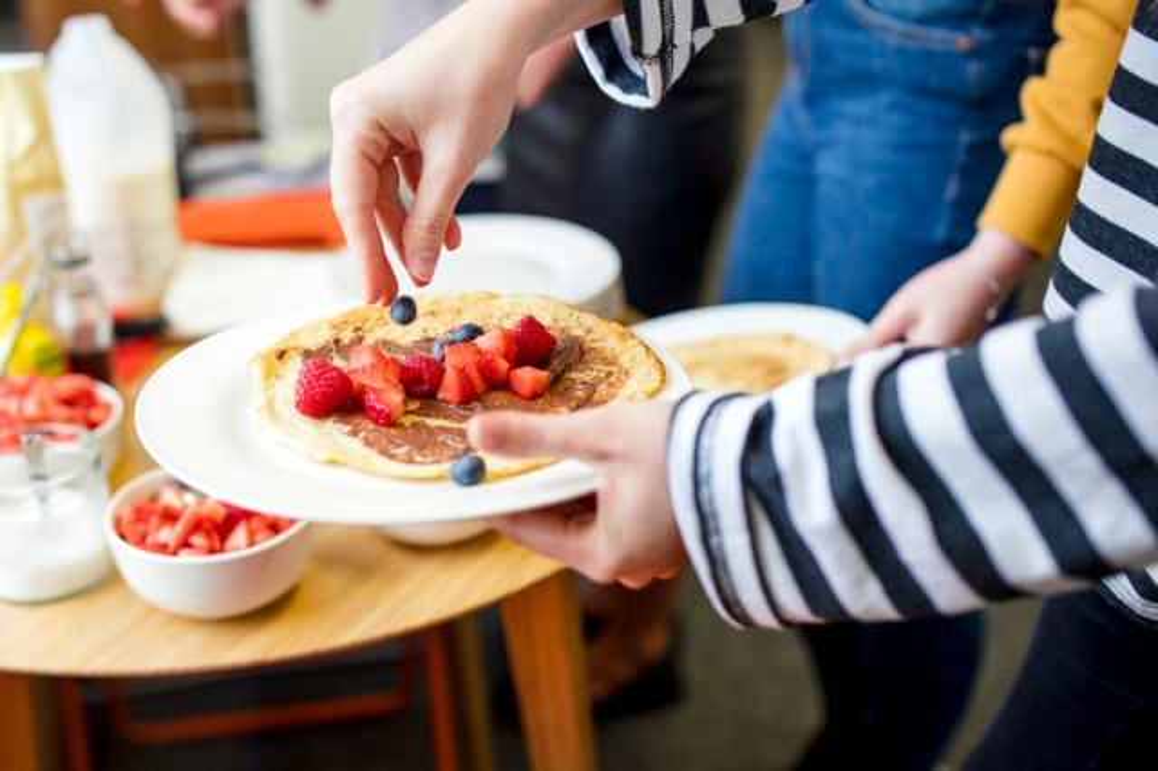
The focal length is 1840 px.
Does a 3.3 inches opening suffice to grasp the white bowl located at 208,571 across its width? No.
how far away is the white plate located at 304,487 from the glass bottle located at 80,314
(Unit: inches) 17.0 inches.
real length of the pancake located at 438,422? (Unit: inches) 8.5 inches.
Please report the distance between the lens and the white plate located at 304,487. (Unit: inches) 35.0 inches.
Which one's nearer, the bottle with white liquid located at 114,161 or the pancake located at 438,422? The pancake.
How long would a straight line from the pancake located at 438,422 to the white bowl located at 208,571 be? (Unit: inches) 7.1 inches.
